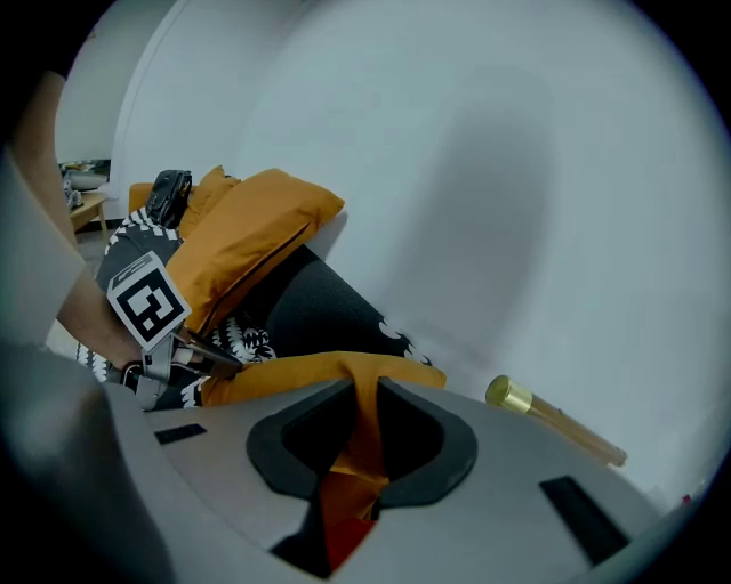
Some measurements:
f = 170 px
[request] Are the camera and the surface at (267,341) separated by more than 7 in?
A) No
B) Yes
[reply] B)
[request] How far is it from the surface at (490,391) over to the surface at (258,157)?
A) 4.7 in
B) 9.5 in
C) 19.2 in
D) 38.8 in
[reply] D)
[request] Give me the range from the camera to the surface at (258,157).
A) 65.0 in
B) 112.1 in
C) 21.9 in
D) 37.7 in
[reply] C)
